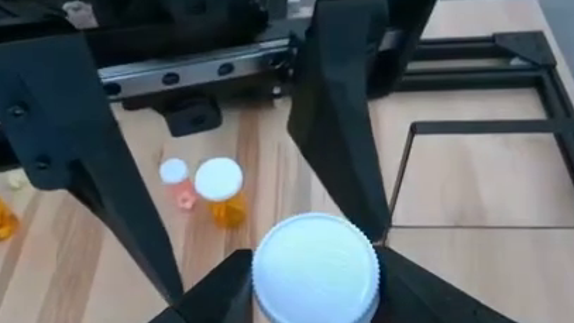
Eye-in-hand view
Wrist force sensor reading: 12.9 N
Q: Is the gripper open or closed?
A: The gripper's fingers are open, with a gap between them.
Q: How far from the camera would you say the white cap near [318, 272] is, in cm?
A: 8.7
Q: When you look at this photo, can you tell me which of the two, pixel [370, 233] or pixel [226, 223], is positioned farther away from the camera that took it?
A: pixel [226, 223]
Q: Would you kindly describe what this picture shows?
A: The picture shows black gripper parts over a striped wooden surface, with a large white ridged cap in the foreground, smaller white-capped containers behind it, and a black frame to the right.
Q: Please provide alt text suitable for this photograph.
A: A black robotic gripper above a wooden surface, with white-capped containers in view.
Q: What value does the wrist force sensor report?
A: 12.9 N
